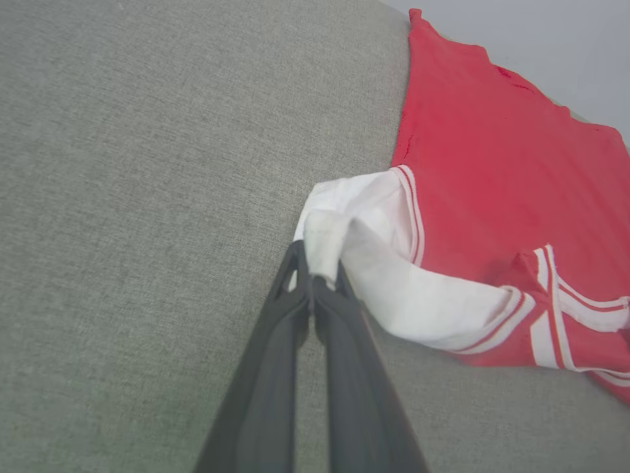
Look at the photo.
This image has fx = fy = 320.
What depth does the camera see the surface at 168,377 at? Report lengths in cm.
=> Somewhere near 14.5cm.
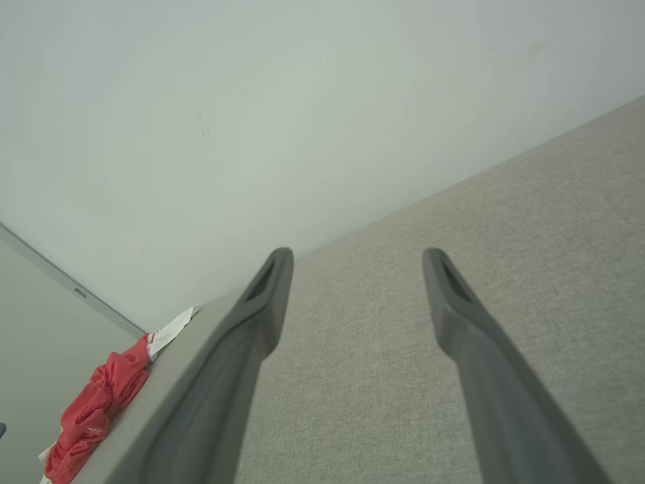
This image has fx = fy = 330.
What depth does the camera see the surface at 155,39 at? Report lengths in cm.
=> Somewhere near 56.6cm.
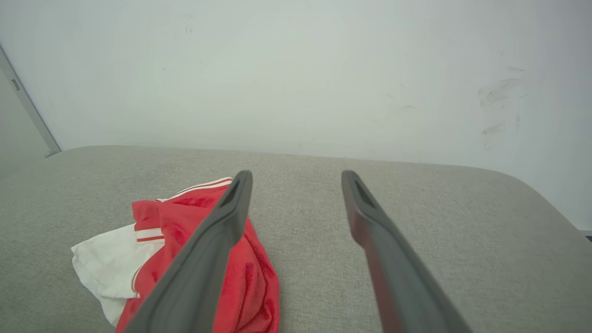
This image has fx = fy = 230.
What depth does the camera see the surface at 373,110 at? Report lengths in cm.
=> Somewhere near 57.2cm.
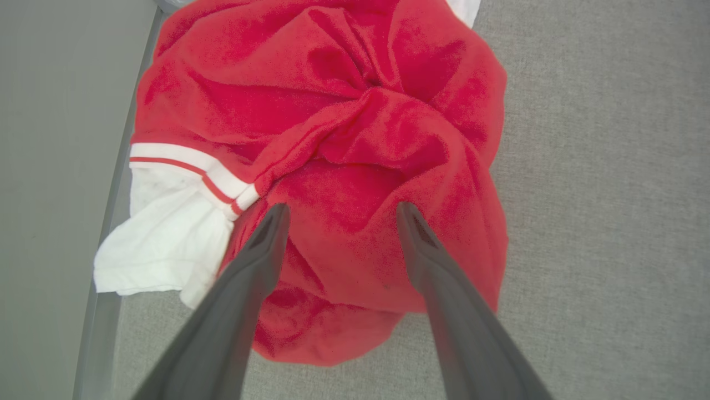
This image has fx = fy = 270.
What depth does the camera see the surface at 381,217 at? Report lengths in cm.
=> Somewhere near 11.5cm.
